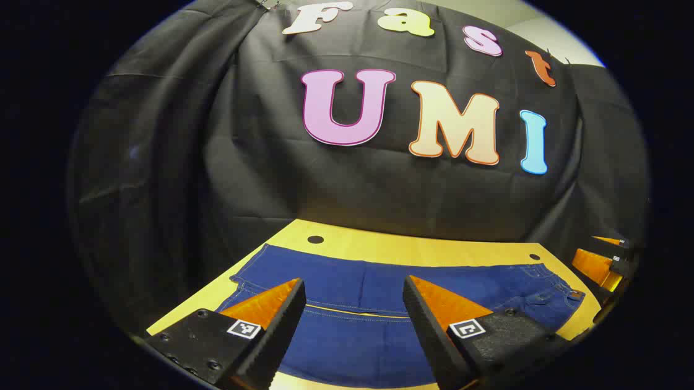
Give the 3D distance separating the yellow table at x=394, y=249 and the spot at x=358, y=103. 471 millimeters.
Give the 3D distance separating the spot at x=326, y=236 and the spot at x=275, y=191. 234 millimeters.
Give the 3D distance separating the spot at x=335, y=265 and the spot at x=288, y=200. 310 millimeters.
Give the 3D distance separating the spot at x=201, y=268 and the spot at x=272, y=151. 642 millimeters.
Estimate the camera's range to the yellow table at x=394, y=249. 522 millimeters.
